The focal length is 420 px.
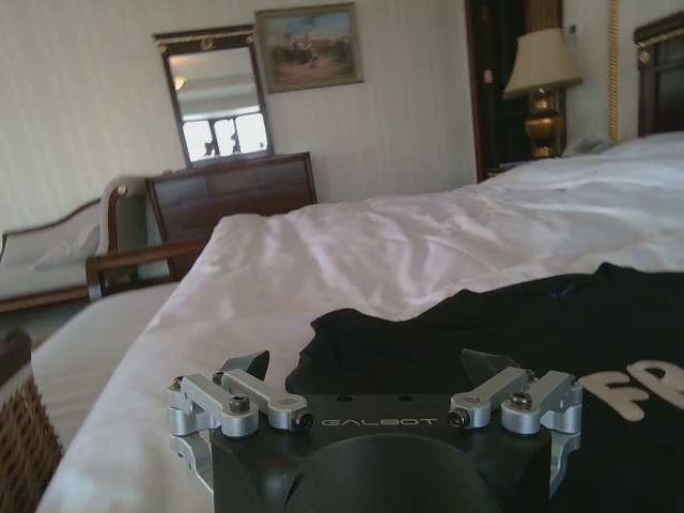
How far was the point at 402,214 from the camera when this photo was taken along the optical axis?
1182mm

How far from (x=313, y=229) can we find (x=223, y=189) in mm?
2022

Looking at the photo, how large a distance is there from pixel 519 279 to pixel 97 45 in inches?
141.11

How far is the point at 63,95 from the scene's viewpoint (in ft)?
9.96

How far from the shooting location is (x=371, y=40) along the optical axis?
3.42 metres

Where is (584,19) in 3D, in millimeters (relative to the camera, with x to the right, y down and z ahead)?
(1352, -1366, 2351)

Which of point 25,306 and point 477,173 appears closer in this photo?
point 25,306

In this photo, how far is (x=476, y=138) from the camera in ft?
12.06

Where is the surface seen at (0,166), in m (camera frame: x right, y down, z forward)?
(-2.494, -0.698, 3.035)

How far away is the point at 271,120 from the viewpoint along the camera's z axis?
3.38 meters

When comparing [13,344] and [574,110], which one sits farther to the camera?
[574,110]

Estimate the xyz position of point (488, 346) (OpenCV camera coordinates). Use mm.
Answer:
(125, 73, 361)

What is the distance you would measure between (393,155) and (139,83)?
81.48 inches

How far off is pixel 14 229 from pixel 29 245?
0.23 metres

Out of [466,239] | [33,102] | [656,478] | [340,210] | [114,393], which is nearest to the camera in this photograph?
[656,478]

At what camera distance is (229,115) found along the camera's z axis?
3283 millimetres

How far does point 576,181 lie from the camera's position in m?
1.20

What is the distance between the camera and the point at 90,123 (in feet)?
10.20

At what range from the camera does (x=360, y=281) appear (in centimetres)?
62.7

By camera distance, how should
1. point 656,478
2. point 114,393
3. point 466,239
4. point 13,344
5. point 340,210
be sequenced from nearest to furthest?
1. point 656,478
2. point 114,393
3. point 13,344
4. point 466,239
5. point 340,210

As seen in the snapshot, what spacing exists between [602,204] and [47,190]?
359.5cm

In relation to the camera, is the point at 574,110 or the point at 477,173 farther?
the point at 477,173

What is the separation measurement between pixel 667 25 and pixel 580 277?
6.950 feet
